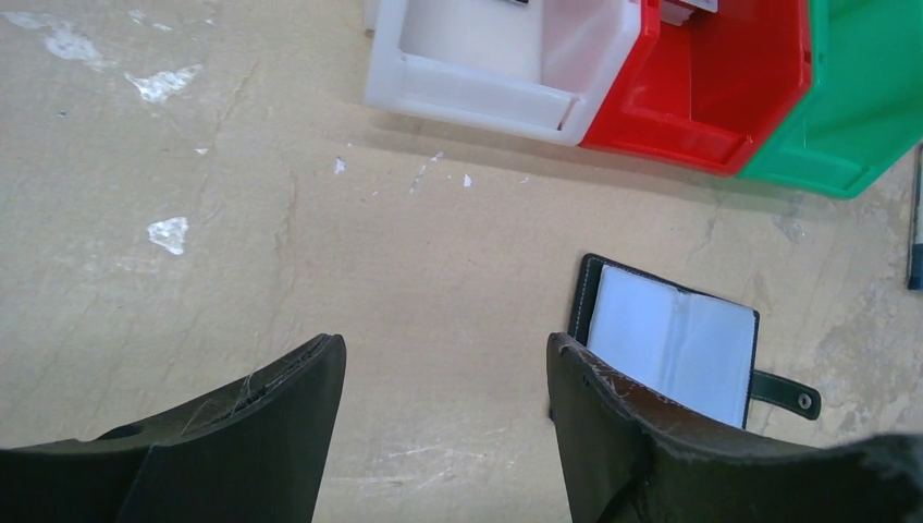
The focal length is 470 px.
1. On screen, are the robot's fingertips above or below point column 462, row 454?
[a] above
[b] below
a
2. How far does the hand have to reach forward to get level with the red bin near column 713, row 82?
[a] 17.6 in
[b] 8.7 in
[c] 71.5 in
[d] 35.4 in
b
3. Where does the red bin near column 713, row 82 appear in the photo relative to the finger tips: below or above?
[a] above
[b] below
a
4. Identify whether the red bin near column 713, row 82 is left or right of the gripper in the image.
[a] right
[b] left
a
